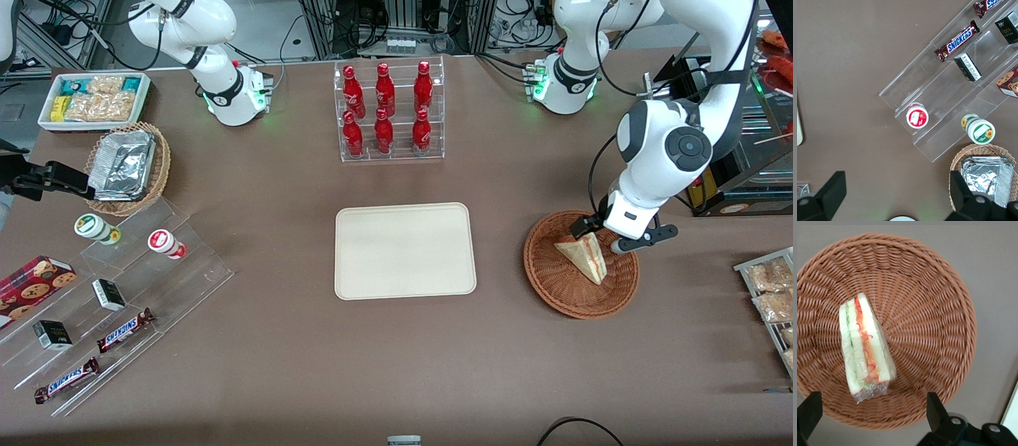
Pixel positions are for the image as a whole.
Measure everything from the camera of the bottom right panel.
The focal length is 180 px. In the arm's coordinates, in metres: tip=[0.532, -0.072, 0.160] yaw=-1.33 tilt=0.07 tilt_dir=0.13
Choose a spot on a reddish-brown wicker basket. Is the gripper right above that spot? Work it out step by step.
Reddish-brown wicker basket: at (929, 312)
Where the gripper would land: (877, 381)
Offset right in the picture ≈ 0.083 m
Offset up in the picture ≈ 0.082 m
Picture right, in the arm's axes = (cos(yaw), sin(yaw)) = (cos(-1.33), sin(-1.33)) = (0.238, -0.971)
Picture up, in the arm's axes = (-sin(yaw), cos(yaw)) = (0.971, 0.238)
Move = offset right × picture right + offset up × picture up = 0.083 × (0.238, -0.971) + 0.082 × (0.971, 0.238) = (0.099, -0.061) m
New position = tip + move = (0.532, -0.072) + (0.099, -0.061) = (0.631, -0.133) m
Distance to move = √(0.099² + (-0.061)²) = 0.116 m
Lined up (within 0.02 m)? 0.116 ≥ 0.02, so no
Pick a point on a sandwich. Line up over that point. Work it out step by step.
Sandwich: at (864, 347)
Where the gripper would land: (877, 381)
Offset right in the picture ≈ -0.017 m
Offset up in the picture ≈ 0.035 m
Picture right, in the arm's axes = (cos(yaw), sin(yaw)) = (cos(-1.33), sin(-1.33)) = (0.238, -0.971)
Picture up, in the arm's axes = (-sin(yaw), cos(yaw)) = (0.971, 0.238)
Move = offset right × picture right + offset up × picture up = -0.017 × (0.238, -0.971) + 0.035 × (0.971, 0.238) = (0.030, 0.025) m
New position = tip + move = (0.532, -0.072) + (0.030, 0.025) = (0.562, -0.047) m
Distance to move = √(0.030² + 0.025²) = 0.039 m
Already lined up (within 0.02 m)? 0.039 ≥ 0.02, so no
